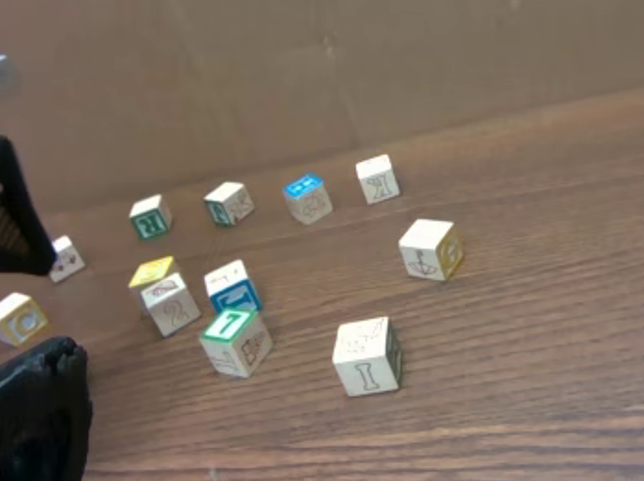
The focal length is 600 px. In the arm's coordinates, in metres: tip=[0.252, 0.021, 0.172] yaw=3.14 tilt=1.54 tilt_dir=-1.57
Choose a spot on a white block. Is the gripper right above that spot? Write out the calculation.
White block: pixel (366, 354)
Where the gripper would land: below the image
Gap right in the image: about -0.066 m
Gap up in the image: about 0.174 m
Image right, in the arm's axes = (cos(yaw), sin(yaw)) = (cos(3.14), sin(3.14)) = (-1.000, 0.002)
Image up, in the arm's axes = (-sin(yaw), cos(yaw)) = (-0.002, -1.000)
Move = gap right * image right + gap up * image up = -0.066 * (-1.000, 0.002) + 0.174 * (-0.002, -1.000) = (0.066, -0.174) m
Goal = tip + move = (0.252, 0.021) + (0.066, -0.174) = (0.318, -0.153) m
Distance to move = sqrt(0.066^2 + (-0.174)^2) = 0.186 m
Lined up (within 0.02 m)? 0.186 >= 0.02, so no
